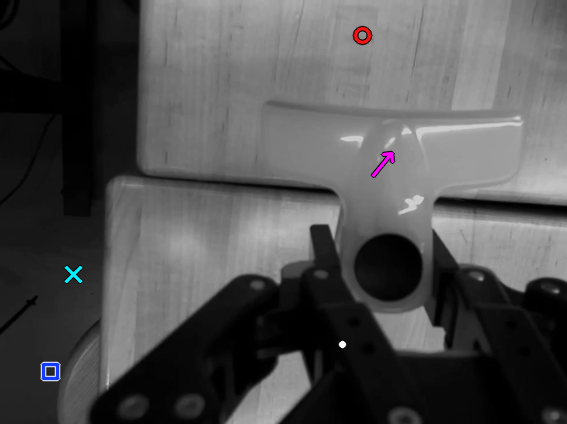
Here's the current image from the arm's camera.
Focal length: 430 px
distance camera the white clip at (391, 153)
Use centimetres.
14.5 cm.
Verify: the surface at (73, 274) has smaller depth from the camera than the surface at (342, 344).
No.
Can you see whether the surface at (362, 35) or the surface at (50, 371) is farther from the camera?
The surface at (50, 371).
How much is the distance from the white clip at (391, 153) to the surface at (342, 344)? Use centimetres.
7.8 cm.
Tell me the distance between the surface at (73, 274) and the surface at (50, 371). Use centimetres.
28.1 cm.
